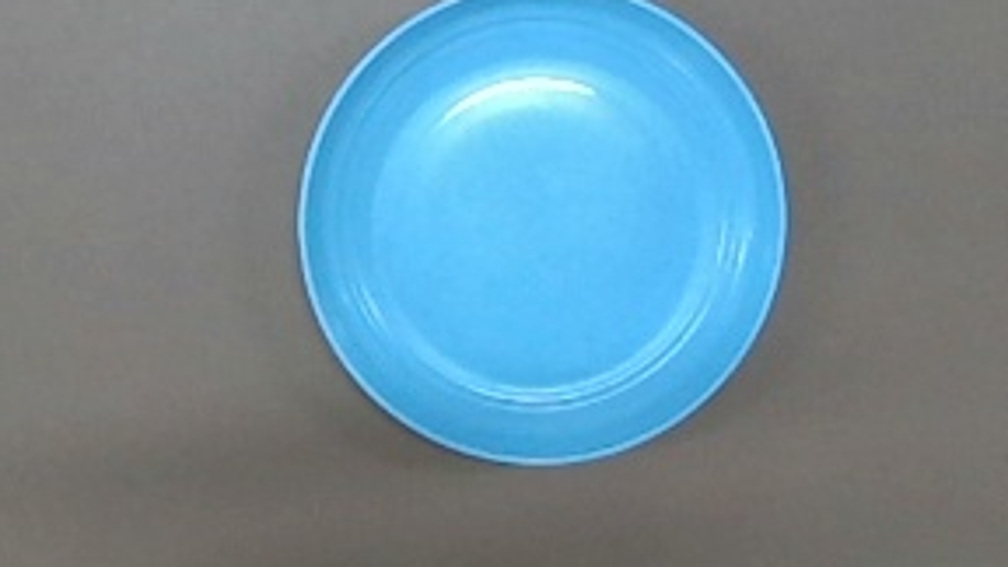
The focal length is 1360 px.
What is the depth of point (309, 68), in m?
0.57
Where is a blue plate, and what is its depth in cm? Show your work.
Pixel: (540, 229)
Opposite edges: (373, 393), (717, 49)
Span in pixels = sqrt((717 - 373)^2 + (393 - 49)^2) = 486 px
Real span ≈ 19.7 cm
Depth = focal length * real span / span in pixels = 1360 * 19.7 / 486 = 55.1 cm
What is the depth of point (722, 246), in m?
0.56
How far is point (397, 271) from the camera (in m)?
0.57
